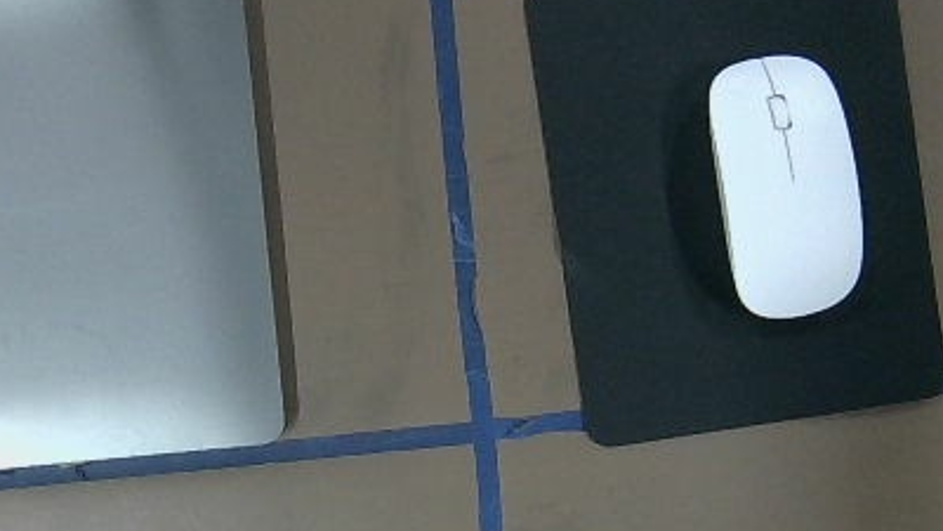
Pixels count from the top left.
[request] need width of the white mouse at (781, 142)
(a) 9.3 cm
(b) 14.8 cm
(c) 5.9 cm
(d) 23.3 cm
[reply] c
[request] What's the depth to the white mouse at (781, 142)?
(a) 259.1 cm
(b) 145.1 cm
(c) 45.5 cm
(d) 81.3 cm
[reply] c
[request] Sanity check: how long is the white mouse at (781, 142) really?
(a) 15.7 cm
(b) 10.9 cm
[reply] b
